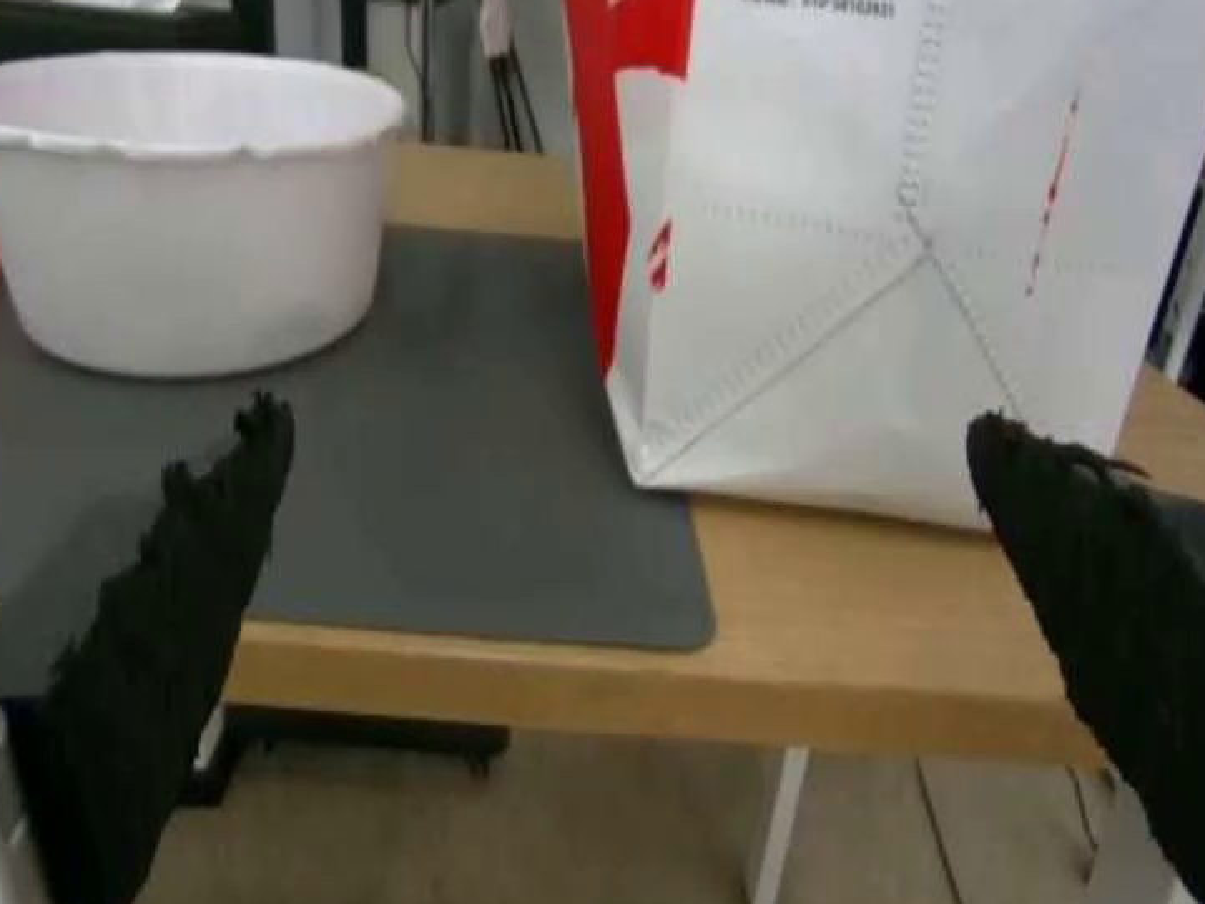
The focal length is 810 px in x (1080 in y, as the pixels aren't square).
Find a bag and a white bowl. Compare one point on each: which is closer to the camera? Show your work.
Bag: at (901, 80), depth ≈ 30.0 cm
White bowl: at (186, 201), depth ≈ 36.0 cm
Compare the depths: 30.0 < 36.0
Closer to the camera: bag
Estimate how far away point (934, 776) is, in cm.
142.8
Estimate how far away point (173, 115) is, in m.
0.525
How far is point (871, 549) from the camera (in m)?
0.350
